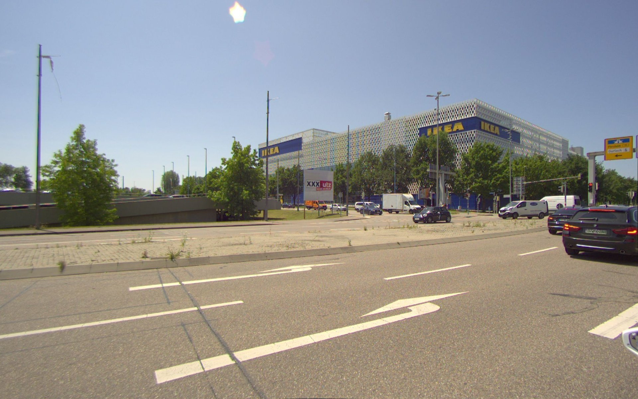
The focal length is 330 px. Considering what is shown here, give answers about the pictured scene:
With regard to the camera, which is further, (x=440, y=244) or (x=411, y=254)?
(x=440, y=244)

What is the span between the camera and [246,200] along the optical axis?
110ft

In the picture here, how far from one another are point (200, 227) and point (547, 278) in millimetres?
21369

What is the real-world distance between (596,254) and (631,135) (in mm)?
25251

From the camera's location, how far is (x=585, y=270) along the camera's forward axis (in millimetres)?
7333

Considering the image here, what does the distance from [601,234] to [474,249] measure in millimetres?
3176

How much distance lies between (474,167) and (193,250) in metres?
74.2

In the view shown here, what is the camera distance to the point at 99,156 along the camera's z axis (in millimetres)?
26826

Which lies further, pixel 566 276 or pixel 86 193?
pixel 86 193

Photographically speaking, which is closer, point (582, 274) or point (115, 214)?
point (582, 274)

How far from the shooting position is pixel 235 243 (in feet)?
36.9

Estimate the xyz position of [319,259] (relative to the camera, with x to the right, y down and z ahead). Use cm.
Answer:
(-7, 153, 901)

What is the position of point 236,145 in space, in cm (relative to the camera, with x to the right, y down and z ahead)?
(-871, -556, 3366)

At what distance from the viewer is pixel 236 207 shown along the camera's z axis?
32.5 meters

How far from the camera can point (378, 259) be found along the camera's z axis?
894cm

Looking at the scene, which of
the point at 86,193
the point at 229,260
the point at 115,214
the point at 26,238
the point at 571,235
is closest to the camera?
the point at 229,260

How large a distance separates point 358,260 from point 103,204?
88.1 ft

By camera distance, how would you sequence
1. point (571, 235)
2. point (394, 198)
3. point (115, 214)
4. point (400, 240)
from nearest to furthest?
point (571, 235) < point (400, 240) < point (115, 214) < point (394, 198)

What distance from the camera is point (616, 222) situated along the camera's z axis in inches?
331

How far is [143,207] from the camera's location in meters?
31.0

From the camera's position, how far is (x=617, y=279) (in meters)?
6.53

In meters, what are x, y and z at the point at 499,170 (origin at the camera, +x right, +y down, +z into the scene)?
(37.85, -6.42, 69.69)

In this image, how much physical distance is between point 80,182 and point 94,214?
3.52 metres
